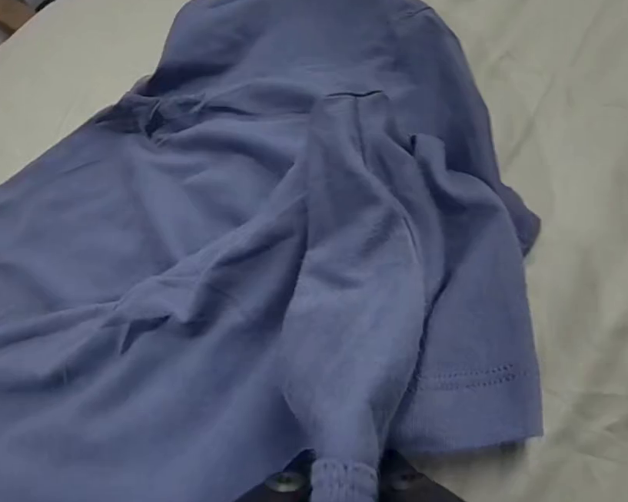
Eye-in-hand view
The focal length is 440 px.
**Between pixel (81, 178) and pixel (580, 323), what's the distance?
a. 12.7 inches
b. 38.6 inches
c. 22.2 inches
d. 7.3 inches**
a

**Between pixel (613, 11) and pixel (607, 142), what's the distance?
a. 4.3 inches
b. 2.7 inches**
a

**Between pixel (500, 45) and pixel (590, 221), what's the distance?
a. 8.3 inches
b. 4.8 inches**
b

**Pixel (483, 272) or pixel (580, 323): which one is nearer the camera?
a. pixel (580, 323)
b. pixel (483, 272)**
b

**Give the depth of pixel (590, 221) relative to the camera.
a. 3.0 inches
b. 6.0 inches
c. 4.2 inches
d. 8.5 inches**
b

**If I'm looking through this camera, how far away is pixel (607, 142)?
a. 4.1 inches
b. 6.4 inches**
b

